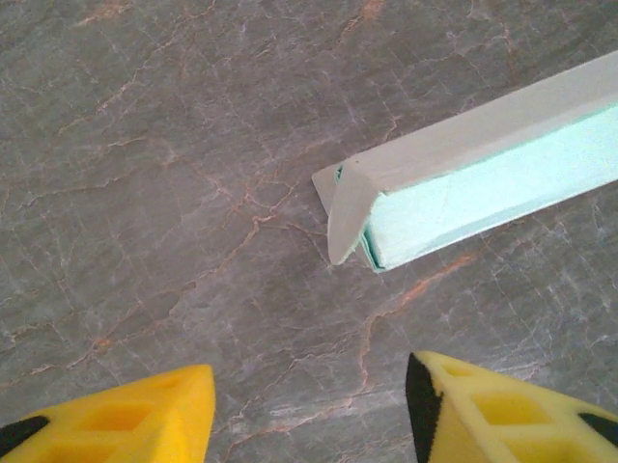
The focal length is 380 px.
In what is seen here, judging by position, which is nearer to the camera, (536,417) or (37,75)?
(536,417)

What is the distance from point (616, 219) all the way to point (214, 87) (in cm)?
26.4

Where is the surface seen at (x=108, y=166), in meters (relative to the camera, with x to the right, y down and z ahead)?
(-0.123, -0.042, 0.237)

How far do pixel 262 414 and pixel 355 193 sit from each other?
177 mm

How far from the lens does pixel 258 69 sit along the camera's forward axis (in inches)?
9.30

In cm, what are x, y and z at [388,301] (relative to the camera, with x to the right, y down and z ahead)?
(5.3, 4.3, 23.7)

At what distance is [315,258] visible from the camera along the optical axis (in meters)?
0.237

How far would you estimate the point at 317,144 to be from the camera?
236 millimetres

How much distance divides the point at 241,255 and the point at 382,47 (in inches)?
6.16

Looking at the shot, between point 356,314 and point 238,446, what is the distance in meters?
0.112

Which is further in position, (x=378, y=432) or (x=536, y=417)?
(x=378, y=432)

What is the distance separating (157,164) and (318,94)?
0.359 feet

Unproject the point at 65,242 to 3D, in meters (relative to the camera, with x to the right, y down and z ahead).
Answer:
(-0.151, 0.006, 0.238)

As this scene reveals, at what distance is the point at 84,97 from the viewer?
9.33 inches

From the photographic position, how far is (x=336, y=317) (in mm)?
237

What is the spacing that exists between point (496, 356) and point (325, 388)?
0.358ft

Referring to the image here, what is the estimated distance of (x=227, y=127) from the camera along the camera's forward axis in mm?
237

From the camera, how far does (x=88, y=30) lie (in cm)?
23.7

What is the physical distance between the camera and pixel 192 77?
9.31 inches

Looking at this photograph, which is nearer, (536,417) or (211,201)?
(536,417)

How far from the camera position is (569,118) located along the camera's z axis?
0.337 feet
